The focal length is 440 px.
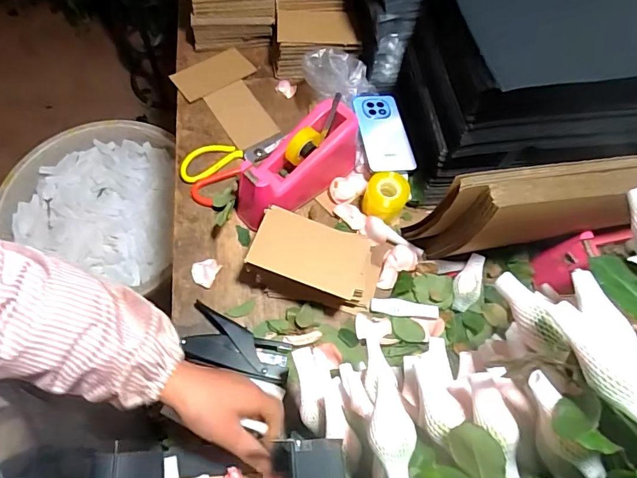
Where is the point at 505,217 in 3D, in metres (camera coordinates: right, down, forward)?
(0.204, -0.025, 0.507)

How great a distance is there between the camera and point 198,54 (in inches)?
30.88

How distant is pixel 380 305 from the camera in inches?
24.42

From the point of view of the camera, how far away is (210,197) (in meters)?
0.662

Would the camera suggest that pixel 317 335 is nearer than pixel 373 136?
Yes

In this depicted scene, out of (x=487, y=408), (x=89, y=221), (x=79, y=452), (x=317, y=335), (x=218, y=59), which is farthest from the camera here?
(x=89, y=221)

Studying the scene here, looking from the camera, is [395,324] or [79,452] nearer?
[79,452]

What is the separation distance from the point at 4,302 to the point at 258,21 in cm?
61.4

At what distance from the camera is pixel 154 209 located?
1.163 meters

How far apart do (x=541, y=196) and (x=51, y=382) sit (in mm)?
518

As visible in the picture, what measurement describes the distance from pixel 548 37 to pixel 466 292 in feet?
1.449

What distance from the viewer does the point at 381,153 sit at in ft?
2.264

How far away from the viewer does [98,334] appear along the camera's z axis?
0.399 meters

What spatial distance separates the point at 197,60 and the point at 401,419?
2.249 feet

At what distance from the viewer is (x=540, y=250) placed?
0.667m

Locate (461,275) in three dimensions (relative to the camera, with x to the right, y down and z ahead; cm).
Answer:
(19.5, 4.8, 63.7)

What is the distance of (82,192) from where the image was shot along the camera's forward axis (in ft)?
3.767

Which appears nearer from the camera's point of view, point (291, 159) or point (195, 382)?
point (195, 382)

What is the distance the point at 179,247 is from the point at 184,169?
133mm

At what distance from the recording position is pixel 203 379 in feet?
1.484

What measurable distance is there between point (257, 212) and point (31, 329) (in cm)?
35.0

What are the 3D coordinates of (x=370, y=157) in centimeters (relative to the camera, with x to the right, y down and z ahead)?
(7.9, -13.0, 69.6)

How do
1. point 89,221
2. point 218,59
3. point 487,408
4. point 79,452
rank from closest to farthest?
point 487,408 < point 79,452 < point 218,59 < point 89,221
